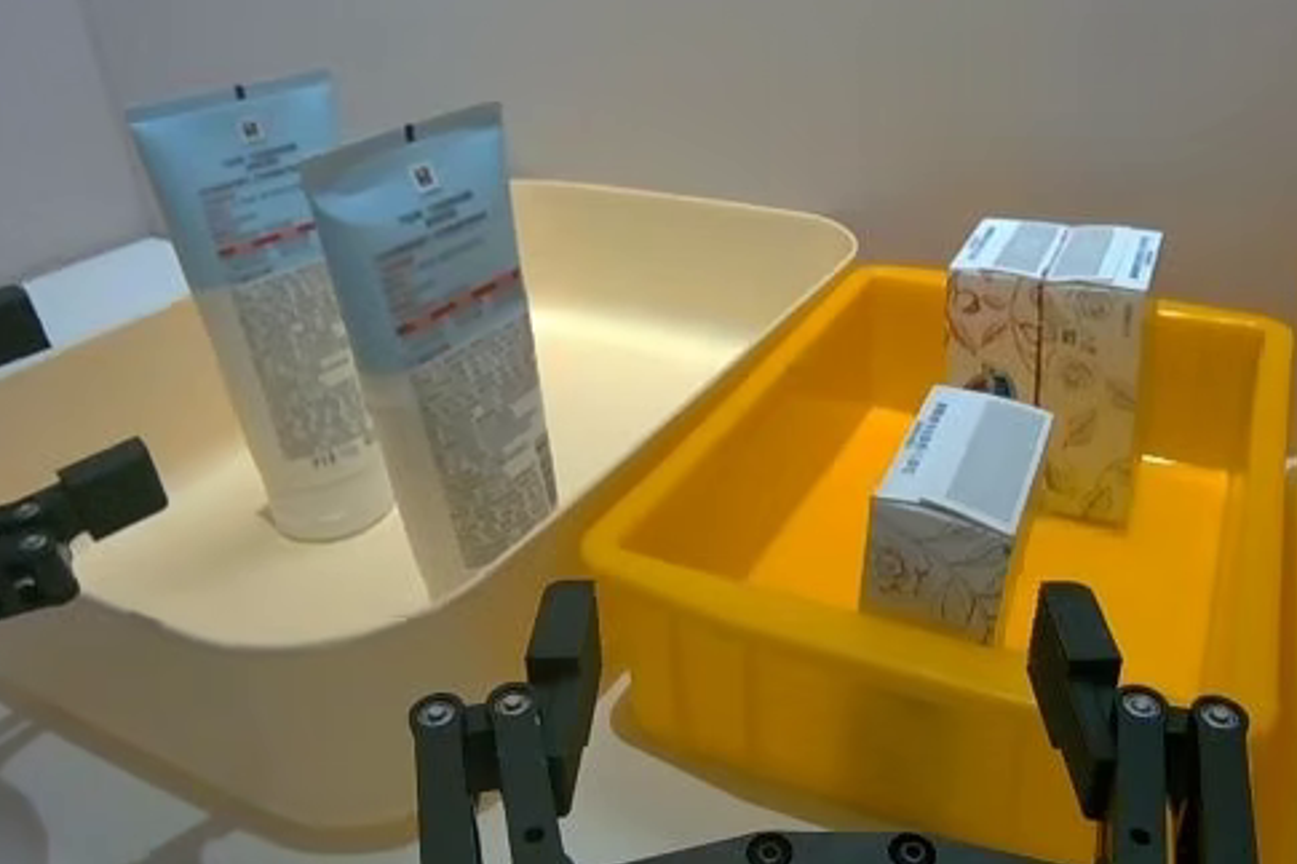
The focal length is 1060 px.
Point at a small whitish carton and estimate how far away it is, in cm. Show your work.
Position in the image: (953, 496)
Edge pixels: (877, 489), (1019, 527)
Apparent size = sqrt((1019 - 877)^2 + (527 - 489)^2) = 147 px
True size: about 3.4 cm
Depth = focal length * true size / apparent size = 1060 * 3.4 / 147 = 24.5 cm
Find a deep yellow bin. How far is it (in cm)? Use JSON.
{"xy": [787, 686], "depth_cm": 27.7}
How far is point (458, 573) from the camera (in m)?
0.336
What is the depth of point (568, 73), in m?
0.551
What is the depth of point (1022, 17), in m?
0.434
